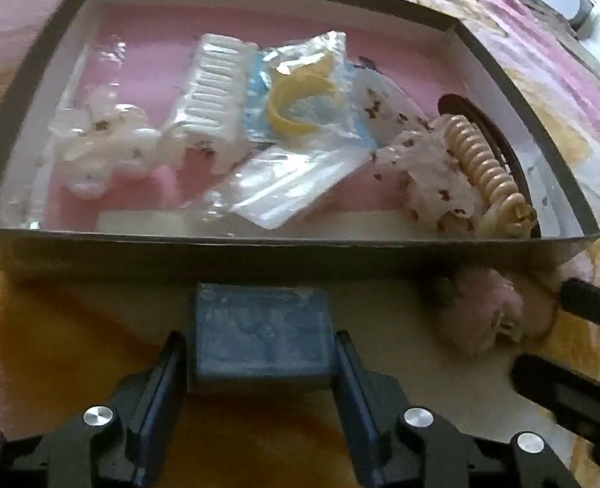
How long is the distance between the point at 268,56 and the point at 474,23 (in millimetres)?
353

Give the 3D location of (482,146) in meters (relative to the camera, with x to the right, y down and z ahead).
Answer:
(0.095, -0.050, 0.183)

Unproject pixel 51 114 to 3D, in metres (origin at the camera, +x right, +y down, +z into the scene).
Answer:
(-0.119, -0.064, 0.154)

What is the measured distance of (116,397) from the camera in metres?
0.08

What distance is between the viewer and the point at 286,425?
0.12 metres

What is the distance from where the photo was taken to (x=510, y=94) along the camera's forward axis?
0.25 meters

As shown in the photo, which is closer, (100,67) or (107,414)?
(107,414)

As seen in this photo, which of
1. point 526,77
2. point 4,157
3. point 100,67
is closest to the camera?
point 4,157

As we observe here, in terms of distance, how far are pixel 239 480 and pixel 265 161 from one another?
4.83 inches

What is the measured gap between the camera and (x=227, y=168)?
167mm

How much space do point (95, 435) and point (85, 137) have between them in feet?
0.36

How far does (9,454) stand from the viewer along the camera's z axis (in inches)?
2.20

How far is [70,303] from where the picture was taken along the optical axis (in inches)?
4.85

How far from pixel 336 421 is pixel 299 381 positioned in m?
0.04

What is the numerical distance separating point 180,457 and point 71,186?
4.26 inches

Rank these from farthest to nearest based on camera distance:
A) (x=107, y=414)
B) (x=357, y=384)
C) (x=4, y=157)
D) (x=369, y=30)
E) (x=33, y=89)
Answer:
(x=369, y=30) → (x=33, y=89) → (x=4, y=157) → (x=357, y=384) → (x=107, y=414)

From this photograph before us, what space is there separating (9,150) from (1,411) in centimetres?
10.0

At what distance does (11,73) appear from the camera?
17.2cm

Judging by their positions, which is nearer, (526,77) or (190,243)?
(190,243)

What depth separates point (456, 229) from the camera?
0.17m

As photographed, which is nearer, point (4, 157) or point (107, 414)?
point (107, 414)

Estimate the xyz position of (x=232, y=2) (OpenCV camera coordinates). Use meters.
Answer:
(-0.045, -0.179, 0.246)

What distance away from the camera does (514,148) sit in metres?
0.24
